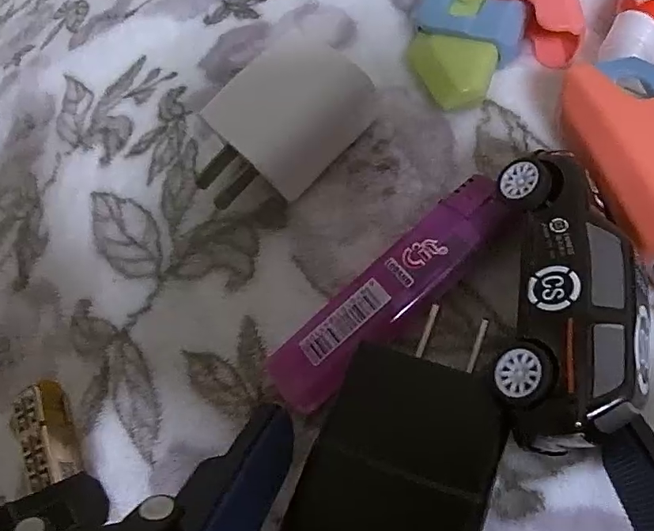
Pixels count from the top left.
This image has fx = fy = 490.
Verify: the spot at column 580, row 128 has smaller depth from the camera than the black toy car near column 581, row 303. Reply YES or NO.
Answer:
NO
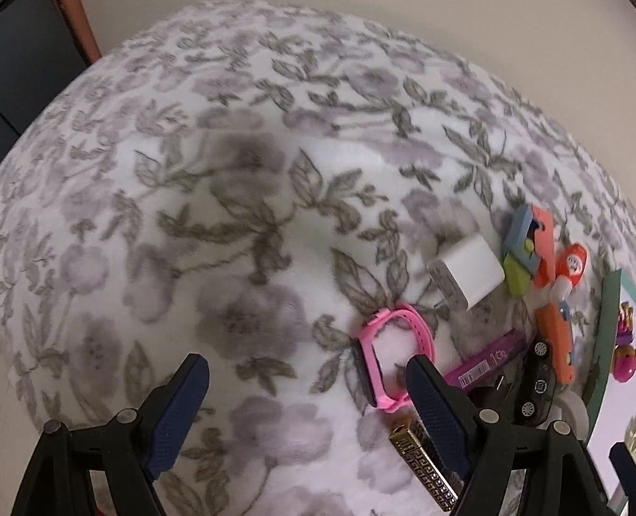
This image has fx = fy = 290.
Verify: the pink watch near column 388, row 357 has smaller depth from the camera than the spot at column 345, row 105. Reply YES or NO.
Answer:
YES
